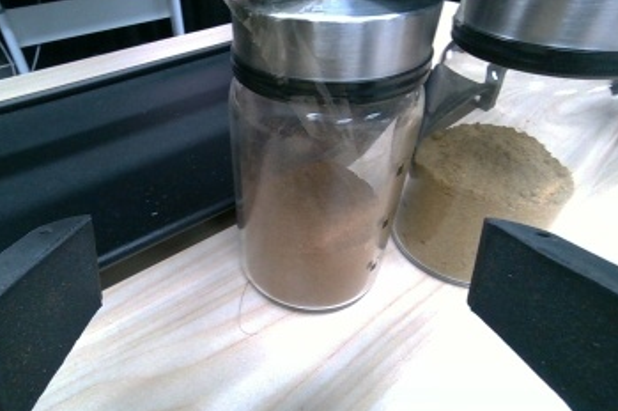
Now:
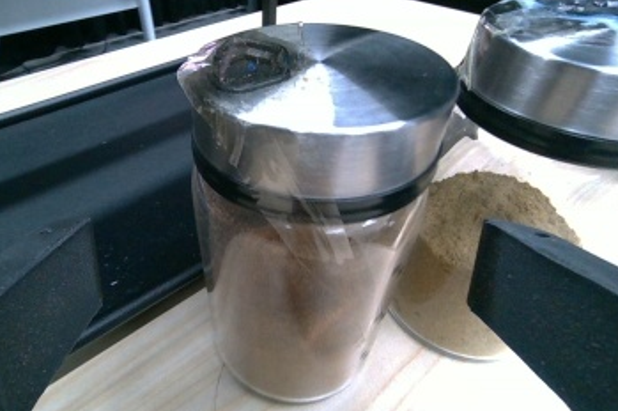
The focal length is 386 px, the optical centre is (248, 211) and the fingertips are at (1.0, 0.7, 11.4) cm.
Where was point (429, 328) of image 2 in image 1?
[433, 255]
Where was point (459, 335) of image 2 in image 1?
[460, 259]
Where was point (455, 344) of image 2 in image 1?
[457, 268]
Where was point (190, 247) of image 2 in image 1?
[221, 188]
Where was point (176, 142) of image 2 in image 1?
[209, 111]
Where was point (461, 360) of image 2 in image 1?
[462, 286]
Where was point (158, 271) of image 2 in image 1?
[193, 205]
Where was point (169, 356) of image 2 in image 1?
[200, 275]
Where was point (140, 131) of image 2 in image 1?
[177, 103]
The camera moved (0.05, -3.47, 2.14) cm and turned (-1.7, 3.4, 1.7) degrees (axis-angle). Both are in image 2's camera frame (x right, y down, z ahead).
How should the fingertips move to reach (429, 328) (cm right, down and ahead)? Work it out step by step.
Same point in image 1: (433, 255)
Lens distortion: small
Without the rotation = (433, 255) rotated by (1.7, -3.4, -1.7) degrees = (406, 237)
Disparity in y = 237 - 328 = -91 px
Pixels from centre = 237 - 211 = 26 px
Depth = (focal length × move down - pixels from centre × move ahead) / disparity = (386 × (-3.47) - 26 × 2.14) / (-91) = (-1339.42 - 55.64) / (-91) = -1395.06 / (-91) = 15.3 cm
Right of the camera = (x - centre x) × depth / focal length = (429 - 248) × 15.3 / 386 = 7.2 cm
Down from the camera = (y - centre y) × depth / focal length = (328 - 211) × 15.3 / 386 = 4.6 cm
From the fingertips = (right, down, depth) - fingertips = (7.2, 4.6, 15.3) - (1.0, 0.7, 11.4) = (6.2, 3.9, 3.9) cm
Between the fingers? no
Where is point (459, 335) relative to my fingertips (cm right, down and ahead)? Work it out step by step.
Same point in image 1: (460, 259)
Lens distortion: small
Without the rotation = (460, 259) rotated by (1.7, -3.4, -1.7) degrees = (432, 240)
Disparity in y = 240 - 335 = -95 px
Pixels from centre = 240 - 211 = 29 px
Depth = (focal length × move down - pixels from centre × move ahead) / disparity = (386 × (-3.47) - 29 × 2.14) / (-95) = (-1339.42 - 62.06) / (-95) = -1401.48 / (-95) = 14.8 cm
Right of the camera = (x - centre x) × depth / focal length = (459 - 248) × 14.8 / 386 = 8.1 cm
Down from the camera = (y - centre y) × depth / focal length = (335 - 211) × 14.8 / 386 = 4.8 cm
From the fingertips = (right, down, depth) - fingertips = (8.1, 4.8, 14.8) - (1.0, 0.7, 11.4) = (7.1, 4.1, 3.4) cm
Between the fingers? no
